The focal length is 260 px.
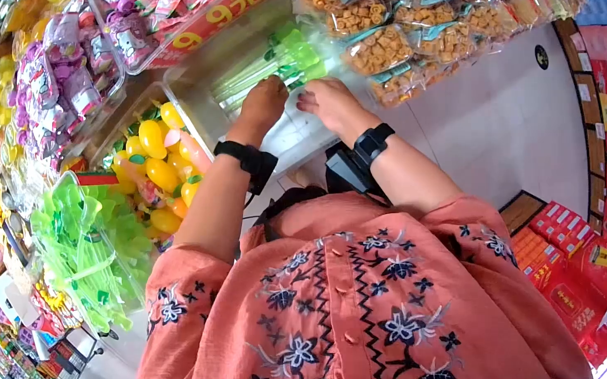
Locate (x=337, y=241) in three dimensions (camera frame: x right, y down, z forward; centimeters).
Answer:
(3.5, 5.4, 25.8)

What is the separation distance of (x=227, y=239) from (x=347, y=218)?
0.528ft

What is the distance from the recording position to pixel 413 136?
1.281m

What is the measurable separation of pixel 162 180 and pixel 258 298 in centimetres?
39.0

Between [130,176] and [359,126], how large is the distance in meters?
0.460

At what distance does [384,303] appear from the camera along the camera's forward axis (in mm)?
167

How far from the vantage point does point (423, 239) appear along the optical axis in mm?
228

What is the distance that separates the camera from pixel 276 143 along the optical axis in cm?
56.7

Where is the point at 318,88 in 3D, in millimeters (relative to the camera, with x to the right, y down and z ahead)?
(23, -156, 370)

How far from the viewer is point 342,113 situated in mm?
354

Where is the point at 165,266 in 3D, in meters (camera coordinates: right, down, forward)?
(-0.159, 0.087, 0.252)

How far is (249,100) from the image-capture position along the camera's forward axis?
39.4cm

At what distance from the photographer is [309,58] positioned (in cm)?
50.5

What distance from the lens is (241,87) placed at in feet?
1.724

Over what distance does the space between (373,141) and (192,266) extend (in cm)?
27.2

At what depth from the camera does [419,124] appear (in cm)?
124.6
